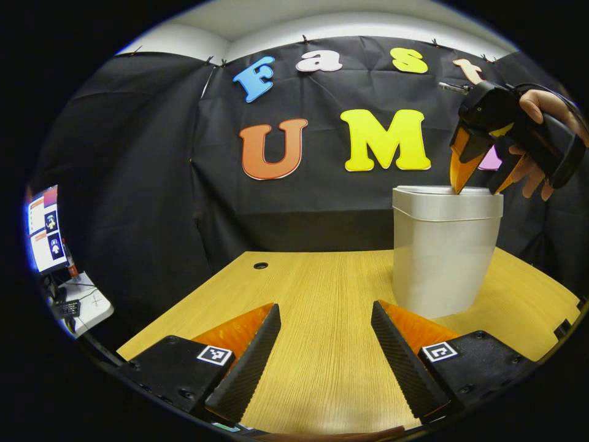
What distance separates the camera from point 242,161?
0.764 meters

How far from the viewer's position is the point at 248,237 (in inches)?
32.17

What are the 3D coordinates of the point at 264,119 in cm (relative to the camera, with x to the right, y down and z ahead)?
(-14.6, -48.7, 72.8)

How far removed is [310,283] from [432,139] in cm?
74.6

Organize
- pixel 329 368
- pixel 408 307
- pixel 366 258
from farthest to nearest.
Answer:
pixel 366 258
pixel 408 307
pixel 329 368

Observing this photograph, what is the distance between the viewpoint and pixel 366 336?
271mm

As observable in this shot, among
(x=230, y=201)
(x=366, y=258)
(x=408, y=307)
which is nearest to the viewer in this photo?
(x=408, y=307)

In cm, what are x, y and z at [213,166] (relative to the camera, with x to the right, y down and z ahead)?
(-36.1, -26.5, 77.7)

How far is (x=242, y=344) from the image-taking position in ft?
0.286

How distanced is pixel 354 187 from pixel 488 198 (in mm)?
505

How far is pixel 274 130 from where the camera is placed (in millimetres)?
724

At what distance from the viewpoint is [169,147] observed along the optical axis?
0.662 meters

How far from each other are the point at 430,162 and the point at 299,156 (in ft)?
1.675

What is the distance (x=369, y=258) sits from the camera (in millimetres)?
629

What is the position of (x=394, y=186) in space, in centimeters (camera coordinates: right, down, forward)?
(35.7, -14.8, 63.6)

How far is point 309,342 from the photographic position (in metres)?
0.279

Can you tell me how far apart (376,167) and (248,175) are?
0.495 meters

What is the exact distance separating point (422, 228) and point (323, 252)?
1.717 feet

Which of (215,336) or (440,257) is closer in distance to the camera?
(215,336)

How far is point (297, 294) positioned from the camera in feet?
1.478

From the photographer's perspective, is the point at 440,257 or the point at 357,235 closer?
the point at 440,257

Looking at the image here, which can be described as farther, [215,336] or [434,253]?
[434,253]

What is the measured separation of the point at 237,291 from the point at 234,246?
38.4cm
